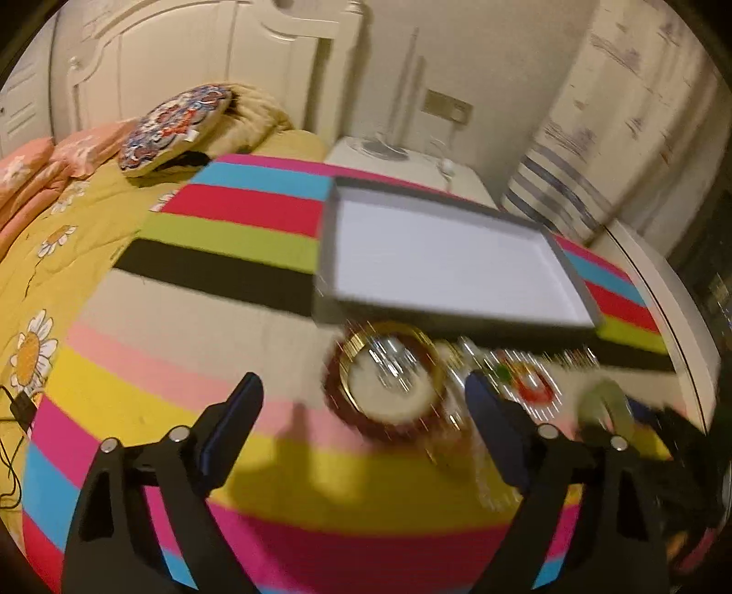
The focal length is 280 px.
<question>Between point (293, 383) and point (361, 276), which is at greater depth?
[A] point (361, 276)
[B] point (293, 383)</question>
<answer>[A] point (361, 276)</answer>
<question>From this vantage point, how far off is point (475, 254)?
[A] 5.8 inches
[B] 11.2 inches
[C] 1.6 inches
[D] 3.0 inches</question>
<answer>[B] 11.2 inches</answer>
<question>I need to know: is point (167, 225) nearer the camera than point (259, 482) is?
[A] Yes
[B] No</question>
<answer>[B] No</answer>
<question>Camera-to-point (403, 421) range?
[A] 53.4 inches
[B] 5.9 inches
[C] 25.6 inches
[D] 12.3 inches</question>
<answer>[B] 5.9 inches</answer>
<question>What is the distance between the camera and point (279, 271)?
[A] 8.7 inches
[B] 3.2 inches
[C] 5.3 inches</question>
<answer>[A] 8.7 inches</answer>
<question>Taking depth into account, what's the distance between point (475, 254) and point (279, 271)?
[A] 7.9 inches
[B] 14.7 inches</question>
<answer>[A] 7.9 inches</answer>
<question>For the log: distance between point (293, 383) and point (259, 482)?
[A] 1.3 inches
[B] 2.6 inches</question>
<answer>[B] 2.6 inches</answer>
